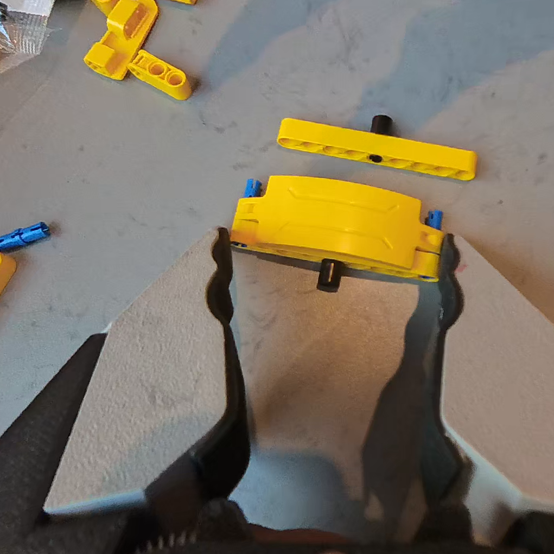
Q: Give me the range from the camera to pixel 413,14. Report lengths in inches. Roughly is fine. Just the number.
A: 7
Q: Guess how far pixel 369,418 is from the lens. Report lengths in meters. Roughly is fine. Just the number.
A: 0.14
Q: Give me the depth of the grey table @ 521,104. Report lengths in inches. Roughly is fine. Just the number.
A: 6
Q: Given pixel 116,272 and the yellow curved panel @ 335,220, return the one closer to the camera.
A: yellow curved panel @ 335,220
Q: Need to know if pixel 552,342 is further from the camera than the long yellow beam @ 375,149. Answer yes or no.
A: No.
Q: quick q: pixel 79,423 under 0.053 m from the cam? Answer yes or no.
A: No.
